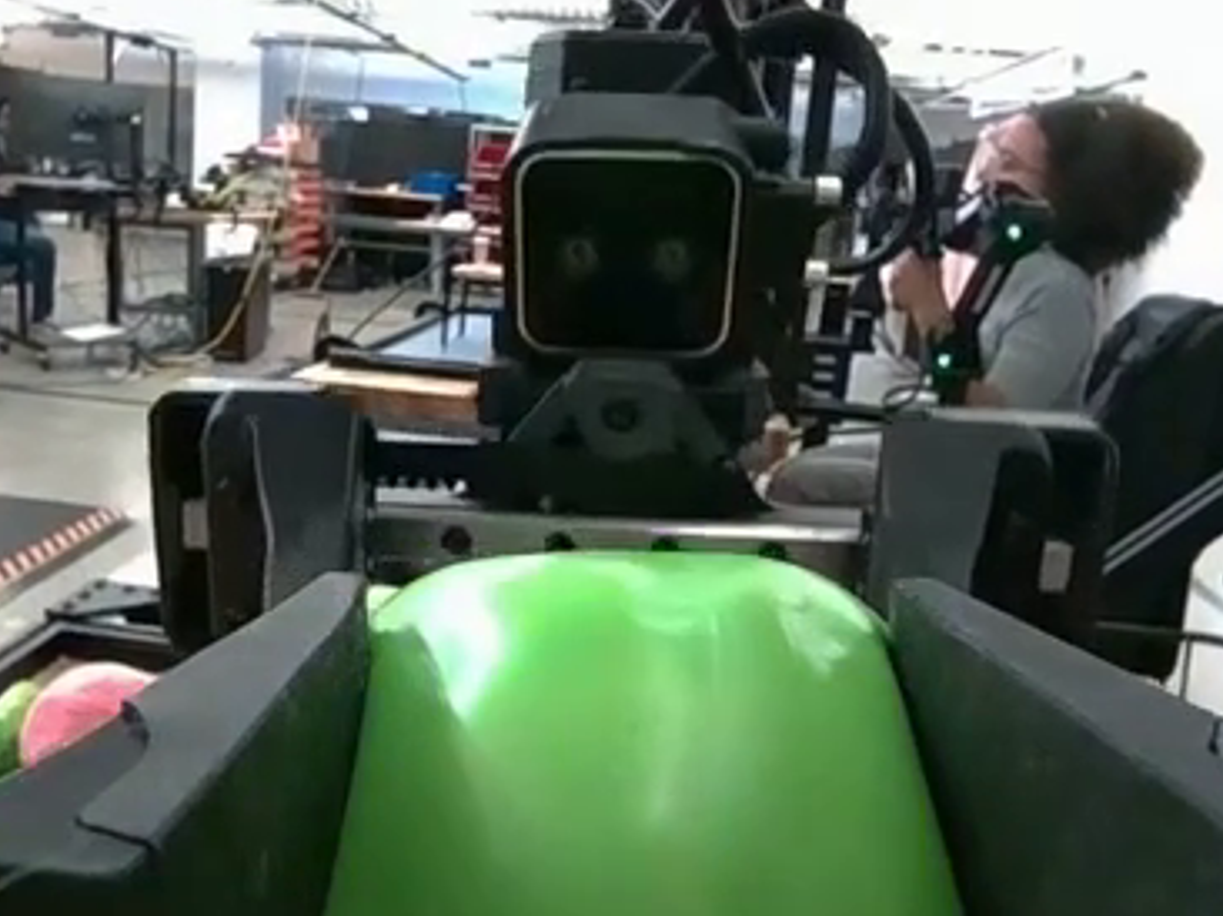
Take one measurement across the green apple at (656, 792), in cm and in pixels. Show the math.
True size: about 5.0 cm
Edge pixels: (352, 792), (927, 792)
Size in the image = 927 - 352 = 575 px
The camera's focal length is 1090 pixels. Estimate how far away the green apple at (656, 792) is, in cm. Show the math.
Distance = focal length * true size / size in the image = 1090 * 5.0 / 575 = 9.5 cm
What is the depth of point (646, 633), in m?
0.10
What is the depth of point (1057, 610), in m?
0.20
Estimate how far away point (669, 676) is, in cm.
9.3
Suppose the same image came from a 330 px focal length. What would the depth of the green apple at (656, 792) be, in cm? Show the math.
Distance = focal length * true size / size in the image = 330 * 5.0 / 575 = 2.9 cm
